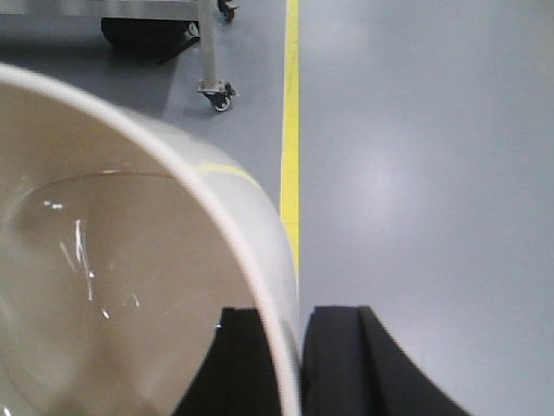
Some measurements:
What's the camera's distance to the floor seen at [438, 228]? 5 feet
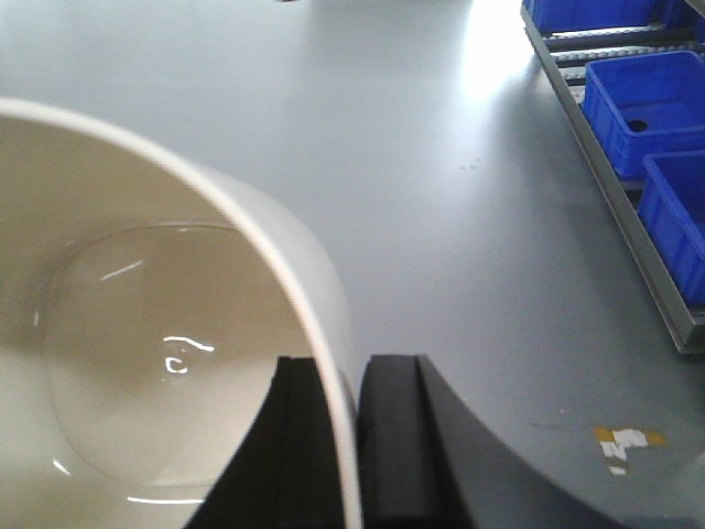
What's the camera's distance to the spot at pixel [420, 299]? 5 feet
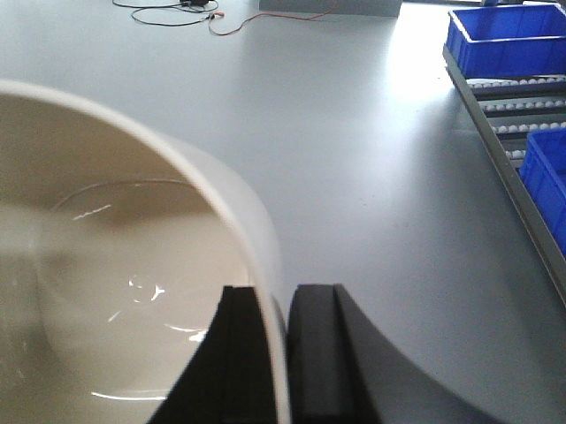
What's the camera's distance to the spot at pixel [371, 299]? 4 feet
